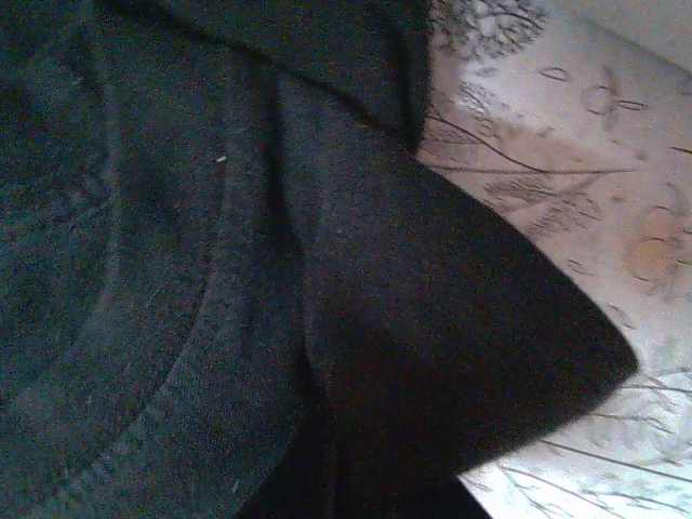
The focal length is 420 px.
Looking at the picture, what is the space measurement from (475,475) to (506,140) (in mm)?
79

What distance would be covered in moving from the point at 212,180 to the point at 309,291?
34mm

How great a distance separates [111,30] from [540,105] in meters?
0.099

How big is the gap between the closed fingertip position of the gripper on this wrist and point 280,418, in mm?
19

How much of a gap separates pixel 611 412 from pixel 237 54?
118 mm

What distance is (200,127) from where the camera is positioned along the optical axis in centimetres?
9.5

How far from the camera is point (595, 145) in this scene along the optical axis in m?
0.090

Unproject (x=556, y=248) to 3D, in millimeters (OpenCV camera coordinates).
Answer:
(46, -3, 93)

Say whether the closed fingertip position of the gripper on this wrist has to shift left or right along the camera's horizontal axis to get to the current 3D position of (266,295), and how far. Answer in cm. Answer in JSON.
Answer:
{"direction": "left", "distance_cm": 2.1}

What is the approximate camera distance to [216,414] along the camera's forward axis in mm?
100

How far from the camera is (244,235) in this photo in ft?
0.316

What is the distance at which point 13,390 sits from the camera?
0.106 meters

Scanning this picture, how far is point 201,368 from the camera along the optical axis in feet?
0.324

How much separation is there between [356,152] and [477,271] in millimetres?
36

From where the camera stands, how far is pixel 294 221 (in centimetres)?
9.7

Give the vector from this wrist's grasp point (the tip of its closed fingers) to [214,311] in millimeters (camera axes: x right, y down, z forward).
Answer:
(-33, -21, 2)

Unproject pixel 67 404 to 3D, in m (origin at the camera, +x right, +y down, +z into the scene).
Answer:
(-0.070, 0.035, 0.104)

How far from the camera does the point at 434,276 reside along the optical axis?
0.293ft

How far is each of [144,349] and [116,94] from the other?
6.1 centimetres

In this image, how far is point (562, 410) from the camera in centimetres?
9.2

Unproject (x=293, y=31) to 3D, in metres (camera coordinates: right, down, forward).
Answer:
(-0.012, -0.050, 0.091)

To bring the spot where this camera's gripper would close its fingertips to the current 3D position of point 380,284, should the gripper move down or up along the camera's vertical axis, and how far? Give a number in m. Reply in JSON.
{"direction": "up", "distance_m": 0.028}
